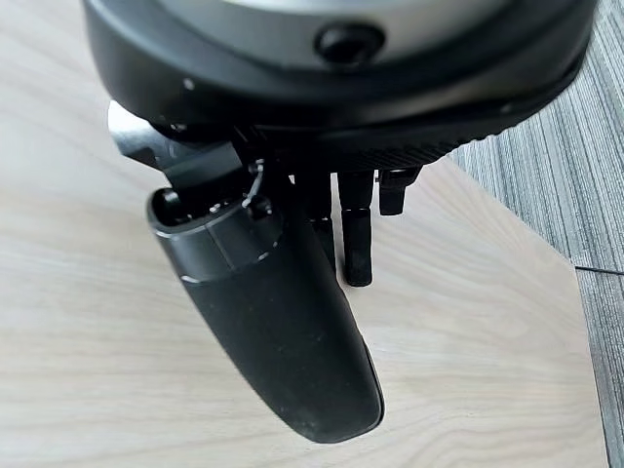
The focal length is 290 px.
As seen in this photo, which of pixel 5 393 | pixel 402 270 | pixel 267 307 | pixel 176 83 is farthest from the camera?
pixel 402 270

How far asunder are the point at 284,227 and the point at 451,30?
0.153 ft

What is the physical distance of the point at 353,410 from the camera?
90 millimetres

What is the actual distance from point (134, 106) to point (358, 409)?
0.098m

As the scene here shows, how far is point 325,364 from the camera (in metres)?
0.078

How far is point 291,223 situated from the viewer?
0.070 m

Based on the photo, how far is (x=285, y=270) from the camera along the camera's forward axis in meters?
0.067

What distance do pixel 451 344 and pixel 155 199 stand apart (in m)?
0.251

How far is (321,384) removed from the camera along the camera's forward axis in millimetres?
80

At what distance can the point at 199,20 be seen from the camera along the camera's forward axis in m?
0.041

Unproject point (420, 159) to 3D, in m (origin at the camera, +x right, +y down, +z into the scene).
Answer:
(0.029, -0.022, 0.074)

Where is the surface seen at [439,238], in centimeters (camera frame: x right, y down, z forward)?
(11.7, -0.6, 26.1)

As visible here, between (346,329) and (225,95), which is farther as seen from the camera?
(346,329)

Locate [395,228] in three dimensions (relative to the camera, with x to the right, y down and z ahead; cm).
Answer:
(6.8, -1.2, 22.9)

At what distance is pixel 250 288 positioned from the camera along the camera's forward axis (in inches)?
2.51

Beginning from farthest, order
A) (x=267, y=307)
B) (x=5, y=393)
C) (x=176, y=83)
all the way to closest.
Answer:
(x=5, y=393)
(x=267, y=307)
(x=176, y=83)

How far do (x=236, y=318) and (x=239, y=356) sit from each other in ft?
0.042

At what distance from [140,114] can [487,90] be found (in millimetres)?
63

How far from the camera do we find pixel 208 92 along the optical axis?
0.046 metres

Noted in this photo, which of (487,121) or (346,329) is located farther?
(346,329)

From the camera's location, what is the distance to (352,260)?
0.173 meters

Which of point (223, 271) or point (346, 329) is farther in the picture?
point (346, 329)

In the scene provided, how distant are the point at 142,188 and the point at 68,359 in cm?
7.3
